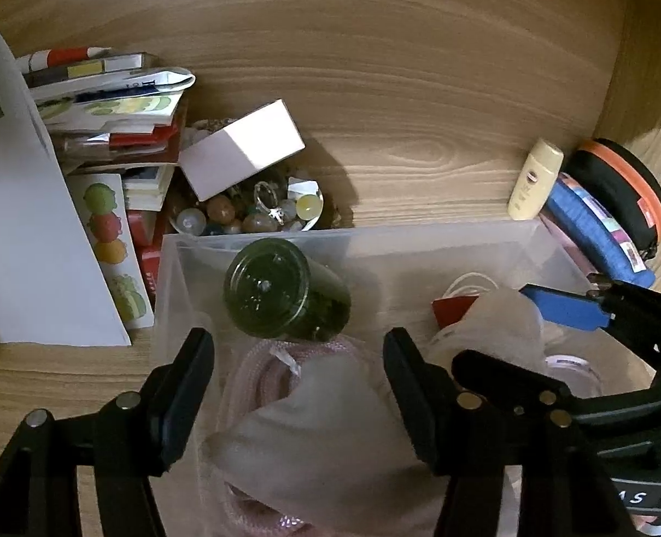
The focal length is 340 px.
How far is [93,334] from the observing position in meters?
0.170

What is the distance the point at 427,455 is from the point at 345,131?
0.254 metres

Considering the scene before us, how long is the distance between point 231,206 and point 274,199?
2.9cm

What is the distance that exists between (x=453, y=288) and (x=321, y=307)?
0.459 ft

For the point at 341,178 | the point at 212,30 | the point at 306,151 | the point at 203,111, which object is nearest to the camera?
the point at 212,30

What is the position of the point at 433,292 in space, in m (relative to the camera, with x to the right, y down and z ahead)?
(0.077, 0.018, 0.241)

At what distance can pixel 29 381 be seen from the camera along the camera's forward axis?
143 mm

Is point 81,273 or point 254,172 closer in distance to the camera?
point 81,273

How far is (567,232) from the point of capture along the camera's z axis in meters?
0.316

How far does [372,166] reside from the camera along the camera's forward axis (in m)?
0.298

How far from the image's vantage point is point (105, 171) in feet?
0.426

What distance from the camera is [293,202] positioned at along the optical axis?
0.217 metres

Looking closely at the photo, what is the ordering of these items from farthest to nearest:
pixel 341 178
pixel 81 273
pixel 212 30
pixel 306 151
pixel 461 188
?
pixel 461 188 → pixel 341 178 → pixel 306 151 → pixel 212 30 → pixel 81 273

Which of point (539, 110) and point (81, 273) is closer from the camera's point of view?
point (81, 273)

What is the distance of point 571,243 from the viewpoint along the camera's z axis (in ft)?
1.029

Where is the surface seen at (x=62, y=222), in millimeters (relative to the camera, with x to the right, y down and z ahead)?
(-120, -19, 115)

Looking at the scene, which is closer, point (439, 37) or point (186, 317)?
point (186, 317)

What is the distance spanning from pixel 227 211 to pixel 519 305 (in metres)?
0.174

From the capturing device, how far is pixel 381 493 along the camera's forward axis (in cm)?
8.3

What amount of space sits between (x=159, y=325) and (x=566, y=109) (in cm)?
45.9

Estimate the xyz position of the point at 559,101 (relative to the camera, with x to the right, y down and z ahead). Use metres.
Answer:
(0.278, -0.190, 0.295)

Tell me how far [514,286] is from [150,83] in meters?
0.284

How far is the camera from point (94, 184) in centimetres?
13.0
